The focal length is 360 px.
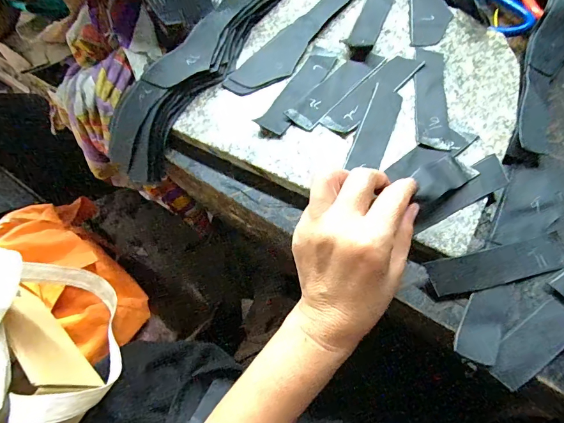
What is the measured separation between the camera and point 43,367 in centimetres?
34.7

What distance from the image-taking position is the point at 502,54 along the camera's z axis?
1.151 ft

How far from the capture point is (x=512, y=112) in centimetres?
32.4

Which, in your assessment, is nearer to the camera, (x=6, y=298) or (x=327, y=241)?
(x=327, y=241)

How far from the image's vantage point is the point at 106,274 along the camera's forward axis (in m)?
0.499

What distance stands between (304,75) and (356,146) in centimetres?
10.0

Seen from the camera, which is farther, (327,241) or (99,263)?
(99,263)

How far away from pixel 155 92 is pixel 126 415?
0.333m

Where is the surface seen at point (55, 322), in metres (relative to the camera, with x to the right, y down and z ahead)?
(-0.255, 0.126, 0.436)

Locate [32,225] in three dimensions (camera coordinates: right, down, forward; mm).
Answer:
(-334, 19, 519)

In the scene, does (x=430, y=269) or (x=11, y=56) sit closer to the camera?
(x=430, y=269)

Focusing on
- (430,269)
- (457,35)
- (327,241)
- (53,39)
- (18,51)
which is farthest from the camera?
(18,51)

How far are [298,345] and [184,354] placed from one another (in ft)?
0.762

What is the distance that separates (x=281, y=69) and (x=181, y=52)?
0.102 meters

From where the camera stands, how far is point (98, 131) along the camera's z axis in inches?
16.03

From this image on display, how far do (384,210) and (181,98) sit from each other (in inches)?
9.62

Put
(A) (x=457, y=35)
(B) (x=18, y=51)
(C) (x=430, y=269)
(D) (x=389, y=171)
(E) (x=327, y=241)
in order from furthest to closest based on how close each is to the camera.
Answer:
1. (B) (x=18, y=51)
2. (A) (x=457, y=35)
3. (D) (x=389, y=171)
4. (C) (x=430, y=269)
5. (E) (x=327, y=241)

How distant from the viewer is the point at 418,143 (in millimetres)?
318

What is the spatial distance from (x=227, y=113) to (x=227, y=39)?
0.273ft

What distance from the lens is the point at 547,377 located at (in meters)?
0.247

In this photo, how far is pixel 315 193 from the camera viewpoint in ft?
0.824

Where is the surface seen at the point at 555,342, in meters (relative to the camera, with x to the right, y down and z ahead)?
(0.202, 0.097, 0.250)

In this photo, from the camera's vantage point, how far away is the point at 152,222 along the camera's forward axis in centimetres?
61.9
